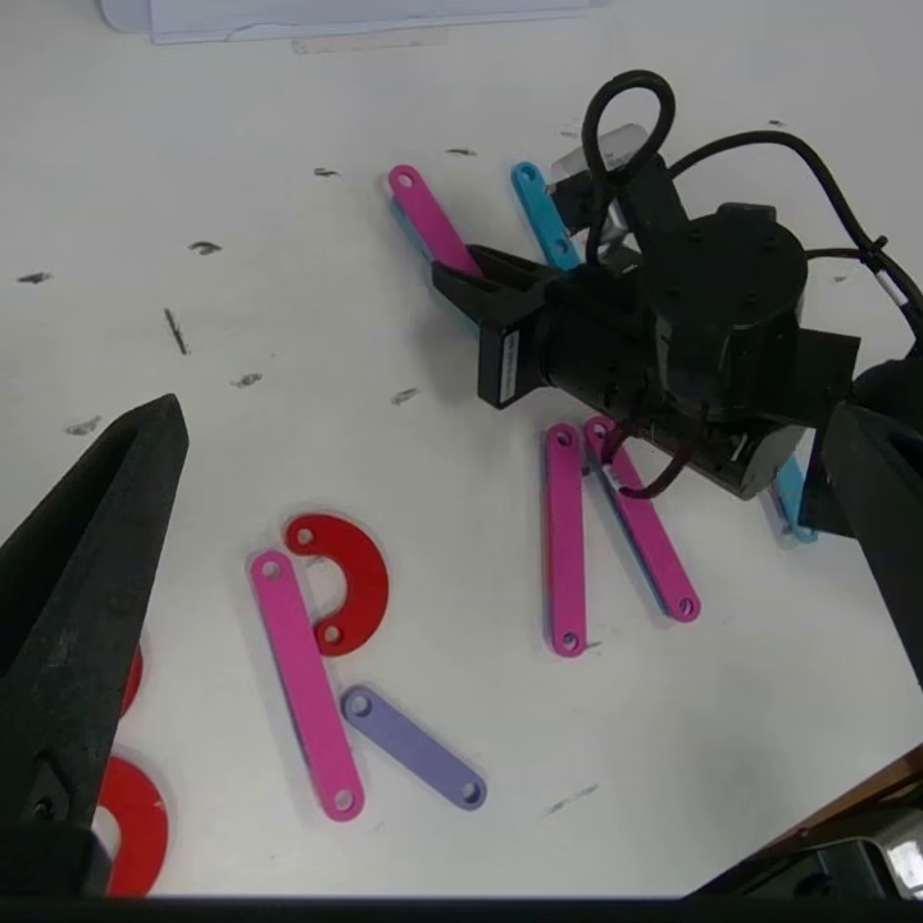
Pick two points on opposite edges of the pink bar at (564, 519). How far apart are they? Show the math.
Physical span ≈ 13.0 cm
Endpoints: (563, 424), (567, 656)
Span in the image = √((567 - 563)² + (656 - 424)²) = 232 px
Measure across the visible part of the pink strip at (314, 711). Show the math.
Physical span ≈ 13.1 cm
Endpoints: (264, 552), (348, 819)
Span in the image = √((348 - 264)² + (819 - 552)²) = 280 px
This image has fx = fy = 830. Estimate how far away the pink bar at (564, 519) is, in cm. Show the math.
Depth = focal length · physical span / span in the image = 830 · 13.0 / 232 = 46.5 cm
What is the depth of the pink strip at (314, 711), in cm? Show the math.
Depth = focal length · physical span / span in the image = 830 · 13.1 / 280 = 38.8 cm
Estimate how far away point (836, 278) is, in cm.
60.0
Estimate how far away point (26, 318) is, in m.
0.40
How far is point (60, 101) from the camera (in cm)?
43.1
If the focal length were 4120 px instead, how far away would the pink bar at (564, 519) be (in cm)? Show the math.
Depth = focal length · physical span / span in the image = 4120 · 13.0 / 232 = 230.9 cm
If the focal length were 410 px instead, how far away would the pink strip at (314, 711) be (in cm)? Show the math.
Depth = focal length · physical span / span in the image = 410 · 13.1 / 280 = 19.2 cm
